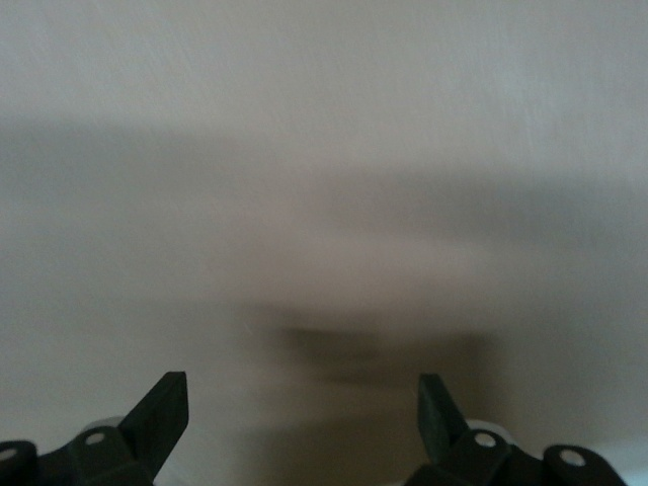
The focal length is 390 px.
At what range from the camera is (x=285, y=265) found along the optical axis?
0.620ft

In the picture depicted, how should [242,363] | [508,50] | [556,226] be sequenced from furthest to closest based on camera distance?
[242,363]
[556,226]
[508,50]

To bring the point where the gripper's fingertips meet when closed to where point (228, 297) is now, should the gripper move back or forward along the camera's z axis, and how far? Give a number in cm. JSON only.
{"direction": "forward", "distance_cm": 2.9}

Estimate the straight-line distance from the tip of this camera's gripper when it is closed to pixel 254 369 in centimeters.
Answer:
5.1

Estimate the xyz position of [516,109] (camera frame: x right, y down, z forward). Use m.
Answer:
(0.082, -0.060, 0.169)

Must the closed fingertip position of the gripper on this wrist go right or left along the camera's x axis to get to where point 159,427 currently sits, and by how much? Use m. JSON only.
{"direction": "left", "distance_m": 0.044}

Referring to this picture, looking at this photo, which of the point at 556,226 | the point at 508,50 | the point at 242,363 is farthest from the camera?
the point at 242,363

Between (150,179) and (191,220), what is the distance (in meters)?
0.025

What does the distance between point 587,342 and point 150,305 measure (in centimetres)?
22.7

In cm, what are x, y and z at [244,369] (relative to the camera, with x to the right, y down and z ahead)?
(-4.4, 6.4, 20.6)

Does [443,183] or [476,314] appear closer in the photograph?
[443,183]

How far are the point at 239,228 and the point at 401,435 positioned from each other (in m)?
0.148

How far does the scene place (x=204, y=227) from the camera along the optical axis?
18.2cm

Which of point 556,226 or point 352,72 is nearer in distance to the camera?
point 352,72

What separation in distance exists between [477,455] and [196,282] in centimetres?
14.2

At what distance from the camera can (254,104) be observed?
6.55 inches

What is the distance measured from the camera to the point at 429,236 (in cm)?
18.6

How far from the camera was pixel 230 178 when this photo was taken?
0.176 m

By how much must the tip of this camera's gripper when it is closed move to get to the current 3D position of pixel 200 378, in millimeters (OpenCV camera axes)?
(-57, 7, 43)

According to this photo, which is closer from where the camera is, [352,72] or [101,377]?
[352,72]

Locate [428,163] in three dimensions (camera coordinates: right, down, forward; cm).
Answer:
(4.5, -3.8, 17.5)

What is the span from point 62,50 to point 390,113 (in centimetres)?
13.7

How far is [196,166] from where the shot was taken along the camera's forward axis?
0.570 ft

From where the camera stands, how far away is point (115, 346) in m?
0.201

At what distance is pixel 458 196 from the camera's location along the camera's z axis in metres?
0.180

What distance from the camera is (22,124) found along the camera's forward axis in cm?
16.7

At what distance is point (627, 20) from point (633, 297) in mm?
128
